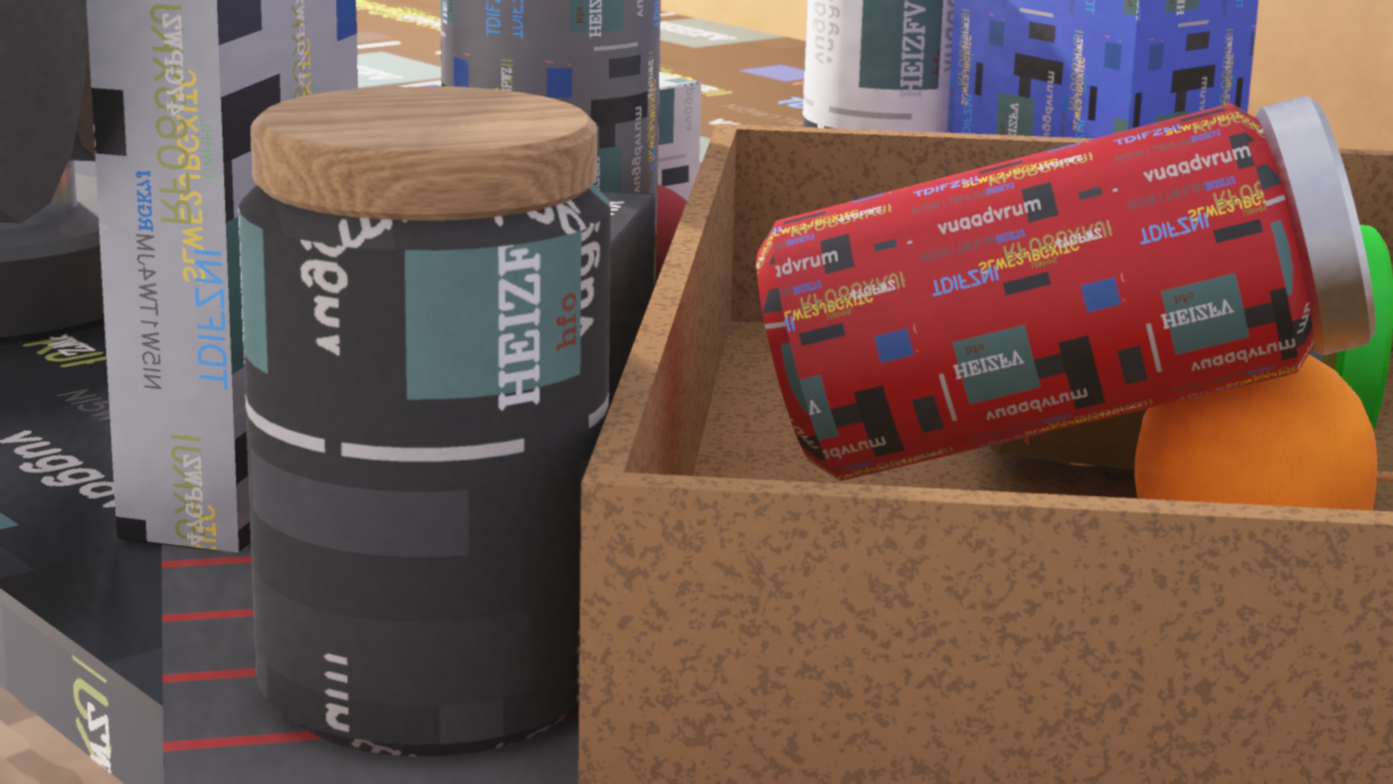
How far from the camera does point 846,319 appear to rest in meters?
0.565

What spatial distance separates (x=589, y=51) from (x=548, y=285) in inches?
11.33

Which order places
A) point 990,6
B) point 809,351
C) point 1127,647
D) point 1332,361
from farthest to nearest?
point 990,6
point 1332,361
point 809,351
point 1127,647

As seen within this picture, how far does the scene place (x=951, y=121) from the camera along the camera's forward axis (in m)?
0.918

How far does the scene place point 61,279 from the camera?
2.695 ft

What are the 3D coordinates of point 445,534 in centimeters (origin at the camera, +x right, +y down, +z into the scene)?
(-5.5, 3.1, 50.4)

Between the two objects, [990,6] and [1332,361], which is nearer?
[1332,361]

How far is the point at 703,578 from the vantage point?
487 mm

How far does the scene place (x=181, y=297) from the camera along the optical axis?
0.619 metres

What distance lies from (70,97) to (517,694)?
23.0 centimetres

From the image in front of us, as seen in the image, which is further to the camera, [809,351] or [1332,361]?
[1332,361]

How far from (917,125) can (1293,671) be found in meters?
0.471

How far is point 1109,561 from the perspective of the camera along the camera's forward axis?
0.479m

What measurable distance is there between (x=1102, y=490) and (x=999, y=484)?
1.21 inches

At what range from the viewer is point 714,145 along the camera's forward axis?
807 millimetres

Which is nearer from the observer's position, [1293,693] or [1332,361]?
[1293,693]

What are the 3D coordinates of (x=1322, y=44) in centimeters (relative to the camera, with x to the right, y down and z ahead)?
(32.0, -17.8, 118.7)

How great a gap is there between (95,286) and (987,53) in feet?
1.138

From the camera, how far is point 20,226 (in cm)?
83.7

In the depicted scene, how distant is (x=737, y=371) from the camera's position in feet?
2.621

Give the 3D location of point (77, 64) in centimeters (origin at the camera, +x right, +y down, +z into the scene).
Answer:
(-17.1, -9.1, 64.3)

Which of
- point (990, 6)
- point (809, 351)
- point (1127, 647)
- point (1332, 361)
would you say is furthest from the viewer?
point (990, 6)

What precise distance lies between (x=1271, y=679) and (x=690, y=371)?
9.02 inches
